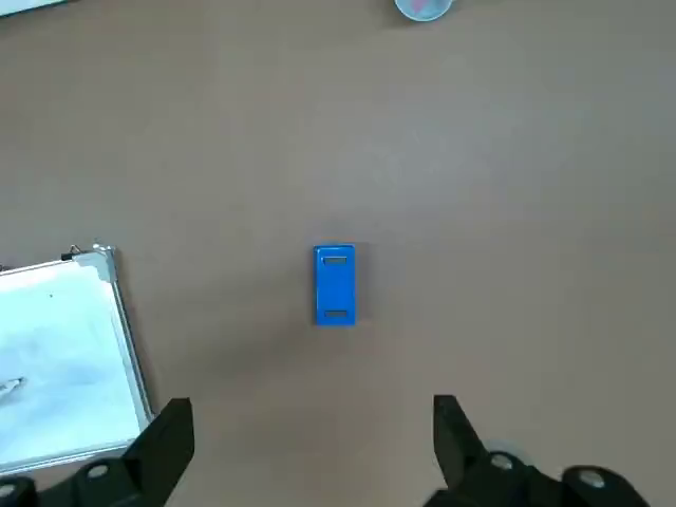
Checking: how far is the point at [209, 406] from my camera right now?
598 mm
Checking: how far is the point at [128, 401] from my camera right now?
589 mm
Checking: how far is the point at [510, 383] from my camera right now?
586 mm
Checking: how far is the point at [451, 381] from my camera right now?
587 mm
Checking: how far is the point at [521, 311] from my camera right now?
574 mm
